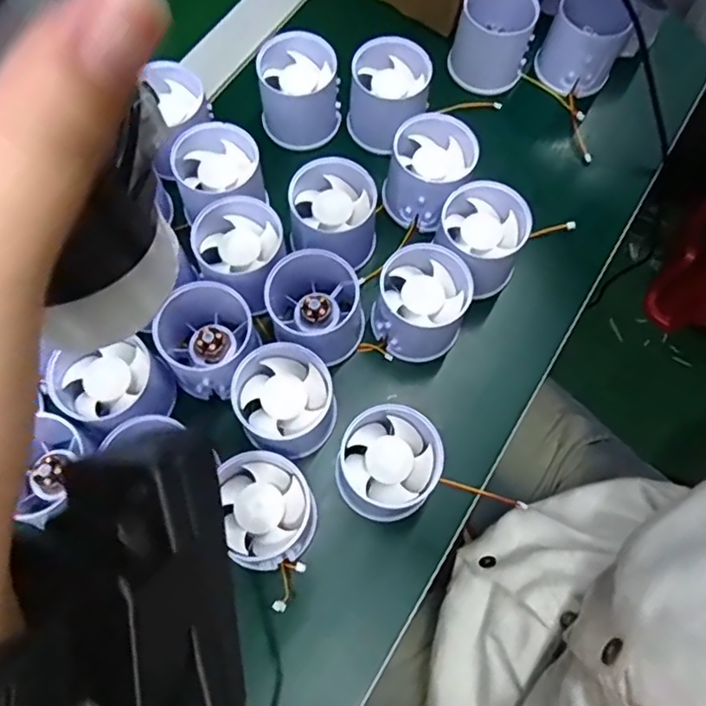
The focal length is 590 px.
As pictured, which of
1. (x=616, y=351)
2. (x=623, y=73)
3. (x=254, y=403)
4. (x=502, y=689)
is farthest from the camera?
(x=616, y=351)

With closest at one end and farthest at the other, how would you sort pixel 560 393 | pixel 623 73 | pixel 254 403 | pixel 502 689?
pixel 254 403, pixel 502 689, pixel 623 73, pixel 560 393

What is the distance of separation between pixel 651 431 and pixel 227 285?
119.0cm

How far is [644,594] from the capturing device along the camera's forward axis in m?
0.255

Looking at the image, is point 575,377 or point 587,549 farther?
point 575,377

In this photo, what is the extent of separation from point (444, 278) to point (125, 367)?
0.185 metres

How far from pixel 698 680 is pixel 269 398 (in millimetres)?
218

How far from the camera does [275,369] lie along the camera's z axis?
0.319 m

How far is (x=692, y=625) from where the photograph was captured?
226 mm

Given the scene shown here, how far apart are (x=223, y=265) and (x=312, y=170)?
8.1cm

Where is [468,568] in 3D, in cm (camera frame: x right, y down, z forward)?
(8.7, 16.3, 44.5)

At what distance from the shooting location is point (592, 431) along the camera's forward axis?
0.556m

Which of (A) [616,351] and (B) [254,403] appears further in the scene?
(A) [616,351]

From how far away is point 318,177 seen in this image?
360mm

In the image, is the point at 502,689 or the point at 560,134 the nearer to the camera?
the point at 502,689

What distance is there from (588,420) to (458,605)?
23.0cm

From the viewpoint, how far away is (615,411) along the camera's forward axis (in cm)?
127.8

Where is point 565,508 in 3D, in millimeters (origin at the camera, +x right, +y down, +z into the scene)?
(169, 123, 468)

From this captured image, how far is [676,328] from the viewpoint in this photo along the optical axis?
1167mm

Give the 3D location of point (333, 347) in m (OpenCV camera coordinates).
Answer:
(-0.012, -0.003, 0.363)

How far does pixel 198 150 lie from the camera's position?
364mm

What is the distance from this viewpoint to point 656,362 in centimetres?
120.3

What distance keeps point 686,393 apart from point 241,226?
3.756ft
